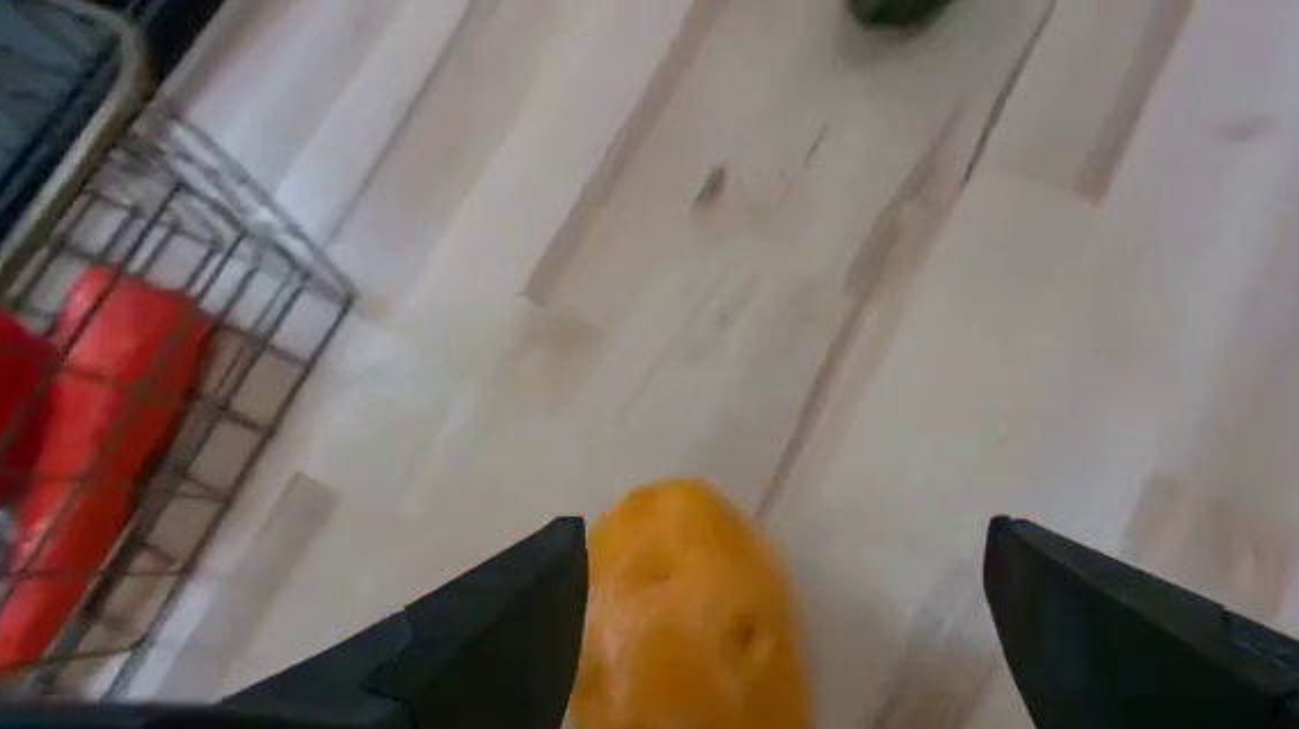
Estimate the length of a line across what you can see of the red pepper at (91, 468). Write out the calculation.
Physical span ≈ 14.0 cm
Opposite edges: (36, 659), (146, 284)
Span in pixels = sqrt((146 - 36)^2 + (659 - 284)^2) = 391 px
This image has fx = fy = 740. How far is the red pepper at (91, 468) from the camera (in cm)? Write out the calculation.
Depth = focal length * physical span / span in pixels = 740 * 14.0 / 391 = 26.5 cm
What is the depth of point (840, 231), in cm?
26.2
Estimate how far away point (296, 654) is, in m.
0.255
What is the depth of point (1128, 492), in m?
0.221
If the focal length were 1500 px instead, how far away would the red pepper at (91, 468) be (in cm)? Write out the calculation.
Depth = focal length * physical span / span in pixels = 1500 * 14.0 / 391 = 53.7 cm
